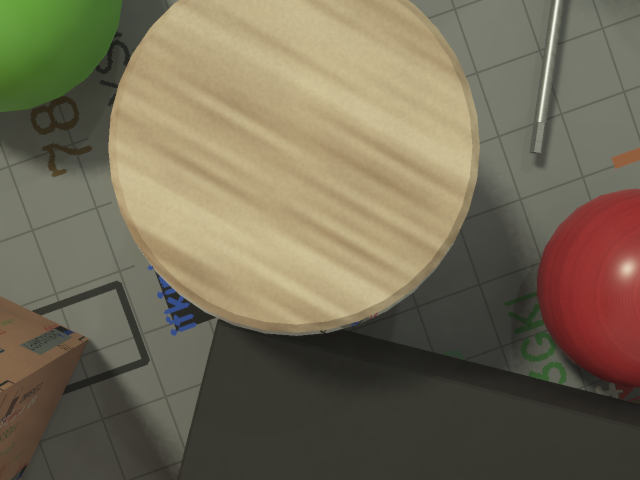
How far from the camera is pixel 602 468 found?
0.754 feet

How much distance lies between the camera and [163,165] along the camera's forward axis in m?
0.171

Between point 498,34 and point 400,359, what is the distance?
115 mm

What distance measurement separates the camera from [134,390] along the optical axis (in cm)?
27.7

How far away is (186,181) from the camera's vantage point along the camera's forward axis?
0.171 m

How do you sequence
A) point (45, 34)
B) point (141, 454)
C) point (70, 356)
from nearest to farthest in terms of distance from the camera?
point (45, 34) → point (70, 356) → point (141, 454)

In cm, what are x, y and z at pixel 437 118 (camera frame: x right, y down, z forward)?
(2.4, -2.5, 17.2)

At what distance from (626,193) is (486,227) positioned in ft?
0.161

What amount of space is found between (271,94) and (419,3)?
0.401 ft

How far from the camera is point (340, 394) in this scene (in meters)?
0.227

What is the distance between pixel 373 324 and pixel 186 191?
122mm

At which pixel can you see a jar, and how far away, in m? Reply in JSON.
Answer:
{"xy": [294, 157], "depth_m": 0.172}

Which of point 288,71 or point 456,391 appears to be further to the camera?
point 456,391

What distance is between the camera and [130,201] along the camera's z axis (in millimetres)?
171

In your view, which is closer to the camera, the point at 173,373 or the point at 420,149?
the point at 420,149

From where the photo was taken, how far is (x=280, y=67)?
0.561 ft

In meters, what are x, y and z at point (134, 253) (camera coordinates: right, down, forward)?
(-0.062, 0.004, 0.275)

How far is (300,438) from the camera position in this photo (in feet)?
0.747
